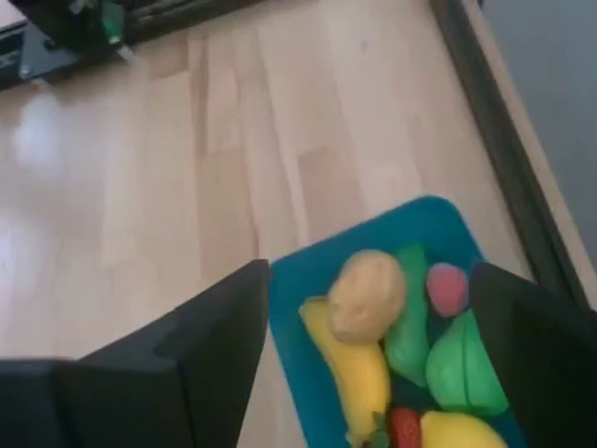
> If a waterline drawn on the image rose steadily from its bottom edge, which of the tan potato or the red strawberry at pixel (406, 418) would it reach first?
the red strawberry
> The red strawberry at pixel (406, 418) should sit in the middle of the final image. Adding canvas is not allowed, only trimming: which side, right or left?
left
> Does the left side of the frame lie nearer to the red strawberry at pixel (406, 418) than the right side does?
no
